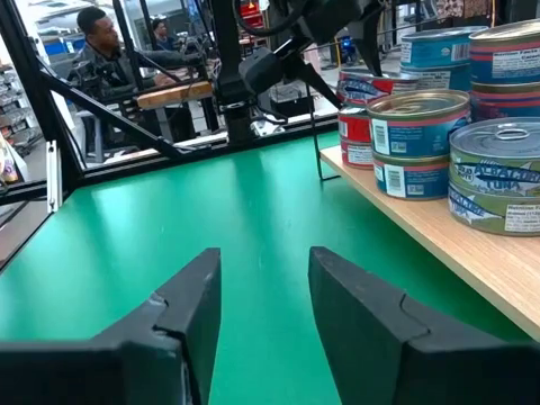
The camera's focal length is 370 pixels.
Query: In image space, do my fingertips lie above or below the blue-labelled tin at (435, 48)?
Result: The fingertips appear below the blue-labelled tin at (435, 48) in the camera image.
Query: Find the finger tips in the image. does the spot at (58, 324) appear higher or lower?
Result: In the image, the spot at (58, 324) appears lower than the finger tips.
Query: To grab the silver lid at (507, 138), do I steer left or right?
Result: Easy: right.
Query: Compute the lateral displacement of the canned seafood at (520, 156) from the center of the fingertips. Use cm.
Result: About 18.9 cm to the right, I think.
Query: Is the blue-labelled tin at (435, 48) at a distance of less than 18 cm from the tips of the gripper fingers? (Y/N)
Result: N
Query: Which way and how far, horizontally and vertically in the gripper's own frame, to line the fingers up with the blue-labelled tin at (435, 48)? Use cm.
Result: Move 21.5 cm to the right and 7.3 cm up.
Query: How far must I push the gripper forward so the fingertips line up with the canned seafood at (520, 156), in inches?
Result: Approximately 5.9 in.
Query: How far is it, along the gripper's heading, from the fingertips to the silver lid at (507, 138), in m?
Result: Still 0.182 m.
